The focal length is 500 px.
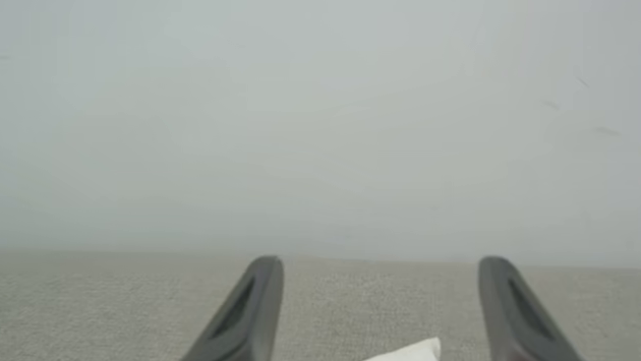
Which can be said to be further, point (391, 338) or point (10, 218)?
point (10, 218)

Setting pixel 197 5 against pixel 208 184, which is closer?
pixel 197 5

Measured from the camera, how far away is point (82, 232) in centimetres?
68.2

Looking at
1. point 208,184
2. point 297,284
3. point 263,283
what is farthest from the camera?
point 208,184

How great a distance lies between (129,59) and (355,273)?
13.68 inches

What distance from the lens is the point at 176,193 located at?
24.61 inches

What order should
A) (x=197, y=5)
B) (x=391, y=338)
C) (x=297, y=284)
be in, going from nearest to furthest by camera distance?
(x=391, y=338) → (x=297, y=284) → (x=197, y=5)

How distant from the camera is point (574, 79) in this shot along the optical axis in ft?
1.55

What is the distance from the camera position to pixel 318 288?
0.39 m

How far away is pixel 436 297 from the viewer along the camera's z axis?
360 mm

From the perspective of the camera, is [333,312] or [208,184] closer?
[333,312]

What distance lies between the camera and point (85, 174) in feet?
2.12

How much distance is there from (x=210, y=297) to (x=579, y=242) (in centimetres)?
40.0

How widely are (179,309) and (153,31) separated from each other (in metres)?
0.32

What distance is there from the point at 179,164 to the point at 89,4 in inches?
7.24

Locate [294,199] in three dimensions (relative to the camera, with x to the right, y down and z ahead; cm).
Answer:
(-3.0, 2.3, 59.1)

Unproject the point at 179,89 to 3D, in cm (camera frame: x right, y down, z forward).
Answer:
(-15.1, -9.6, 57.3)

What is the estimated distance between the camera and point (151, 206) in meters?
0.64

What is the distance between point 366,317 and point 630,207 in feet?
1.13

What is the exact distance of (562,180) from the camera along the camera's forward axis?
0.51 meters

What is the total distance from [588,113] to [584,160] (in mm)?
49

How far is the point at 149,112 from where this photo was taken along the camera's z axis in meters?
0.59

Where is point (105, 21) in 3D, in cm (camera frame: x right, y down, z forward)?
(-22.2, -16.3, 56.4)
